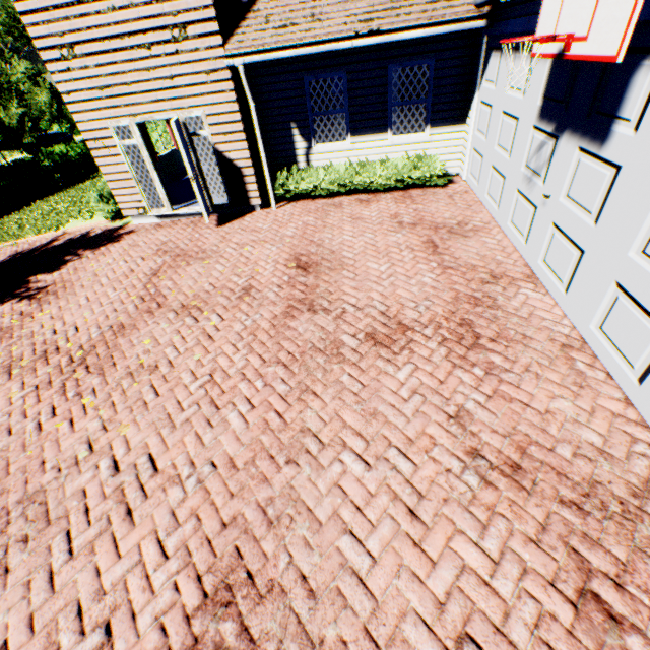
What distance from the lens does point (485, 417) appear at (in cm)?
336

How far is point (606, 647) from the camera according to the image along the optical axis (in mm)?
2051

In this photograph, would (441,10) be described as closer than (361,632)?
No

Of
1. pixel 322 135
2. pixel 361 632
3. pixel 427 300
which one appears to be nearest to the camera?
pixel 361 632

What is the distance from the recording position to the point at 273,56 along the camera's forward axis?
654 cm

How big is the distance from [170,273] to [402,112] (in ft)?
23.4

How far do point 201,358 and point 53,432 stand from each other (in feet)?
6.23

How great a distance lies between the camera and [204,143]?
830 centimetres

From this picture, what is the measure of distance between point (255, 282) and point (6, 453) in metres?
4.04

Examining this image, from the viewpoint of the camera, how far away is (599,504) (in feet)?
8.67

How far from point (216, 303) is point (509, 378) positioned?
15.0ft

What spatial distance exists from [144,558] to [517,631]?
290 cm

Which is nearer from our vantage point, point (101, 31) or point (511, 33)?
point (511, 33)

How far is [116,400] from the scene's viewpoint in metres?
4.25

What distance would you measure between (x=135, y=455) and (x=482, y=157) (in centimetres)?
832

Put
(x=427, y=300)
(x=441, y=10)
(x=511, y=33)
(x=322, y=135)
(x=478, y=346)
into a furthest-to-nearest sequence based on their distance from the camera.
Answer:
1. (x=322, y=135)
2. (x=441, y=10)
3. (x=511, y=33)
4. (x=427, y=300)
5. (x=478, y=346)

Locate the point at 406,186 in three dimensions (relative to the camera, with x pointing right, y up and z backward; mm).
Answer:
(2248, 3812, -8938)

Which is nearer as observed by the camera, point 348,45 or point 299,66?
point 348,45

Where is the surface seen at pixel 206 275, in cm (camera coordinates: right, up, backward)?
(-238, 99, -654)

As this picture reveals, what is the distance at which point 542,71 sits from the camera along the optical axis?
461 cm

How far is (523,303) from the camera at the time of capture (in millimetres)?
4633

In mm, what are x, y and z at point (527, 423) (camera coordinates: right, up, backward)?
(2030, -982, -3256)

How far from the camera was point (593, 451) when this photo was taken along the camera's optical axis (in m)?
2.96
